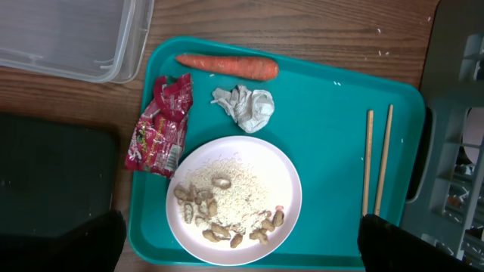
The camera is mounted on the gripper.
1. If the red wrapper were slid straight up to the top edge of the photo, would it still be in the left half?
yes
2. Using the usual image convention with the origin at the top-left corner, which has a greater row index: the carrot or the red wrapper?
the red wrapper
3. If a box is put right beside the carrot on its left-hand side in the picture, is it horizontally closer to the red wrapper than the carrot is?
yes
